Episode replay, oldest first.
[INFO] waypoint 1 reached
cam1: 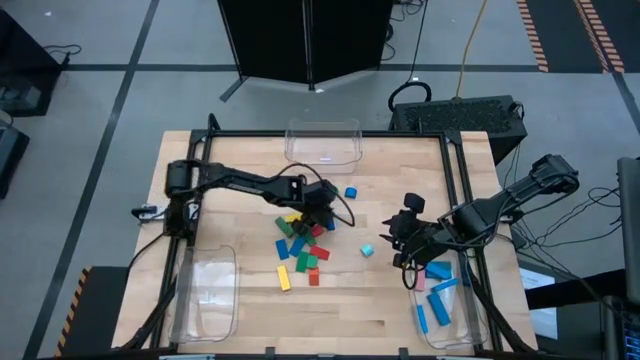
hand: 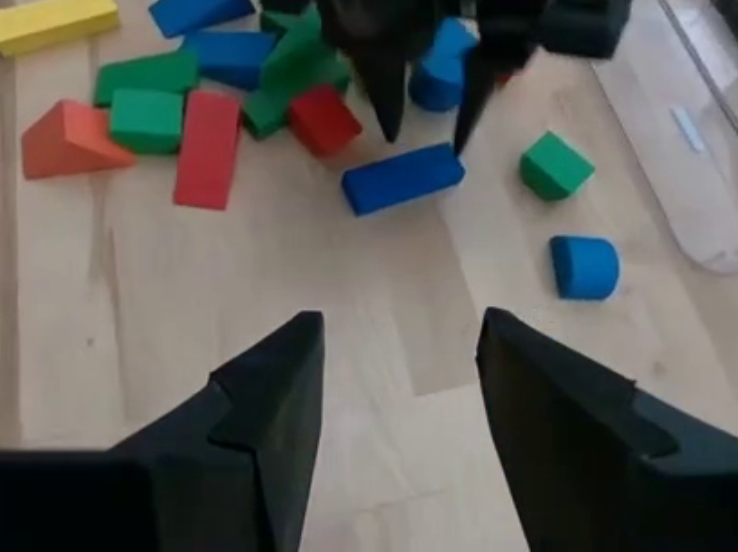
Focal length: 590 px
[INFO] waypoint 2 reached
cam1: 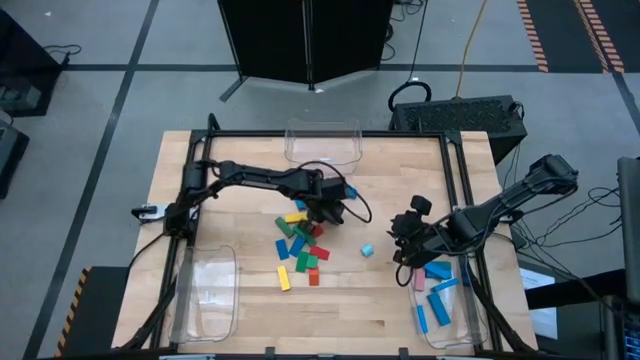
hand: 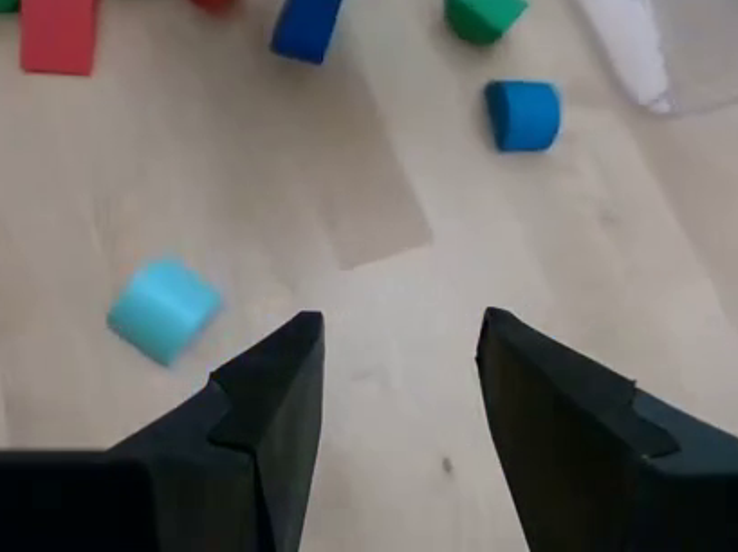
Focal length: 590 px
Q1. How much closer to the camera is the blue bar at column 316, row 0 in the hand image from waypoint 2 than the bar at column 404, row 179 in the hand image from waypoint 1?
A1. 9.1 cm

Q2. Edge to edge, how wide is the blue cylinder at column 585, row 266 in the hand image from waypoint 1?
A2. 3.7 cm

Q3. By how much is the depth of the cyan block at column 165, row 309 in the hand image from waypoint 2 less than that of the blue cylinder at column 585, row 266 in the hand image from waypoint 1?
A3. 11.2 cm

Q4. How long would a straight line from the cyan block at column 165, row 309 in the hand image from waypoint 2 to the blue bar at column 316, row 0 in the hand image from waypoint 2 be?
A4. 14.5 cm

